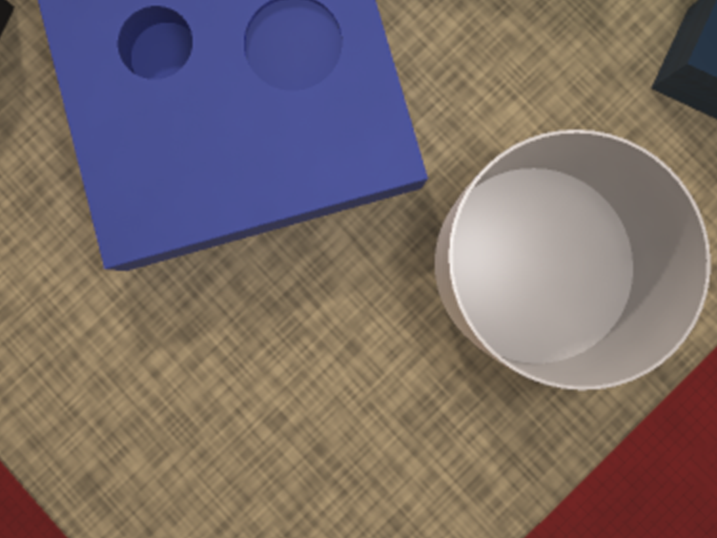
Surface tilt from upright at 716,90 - 0°
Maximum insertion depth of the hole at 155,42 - 26mm
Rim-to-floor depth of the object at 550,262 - 85mm
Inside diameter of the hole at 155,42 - 36mm
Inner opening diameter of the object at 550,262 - 103mm
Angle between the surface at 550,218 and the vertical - 90°
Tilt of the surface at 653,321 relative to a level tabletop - 88°
